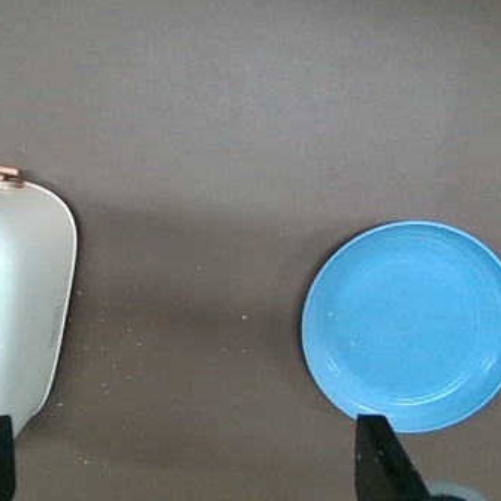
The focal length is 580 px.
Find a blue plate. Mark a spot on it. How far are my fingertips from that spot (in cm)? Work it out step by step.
Where the fingertips would meet: pixel (186, 427), depth ≈ 16.4 cm
Blue plate: pixel (413, 310), depth ≈ 53.8 cm
Ahead = object depth - fingertip depth = 53.8 - 16.4 = 37.4 cm
Right of the fingertips ≈ 18.7 cm
Down from the fingertips ≈ 3.3 cm
Straight-line distance = √(ahead² + right² + down²) = √(37.4² + 18.7² + 3.3²) = 41.9 cm
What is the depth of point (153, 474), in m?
0.566
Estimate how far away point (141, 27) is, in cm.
52.0
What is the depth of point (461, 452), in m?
0.558
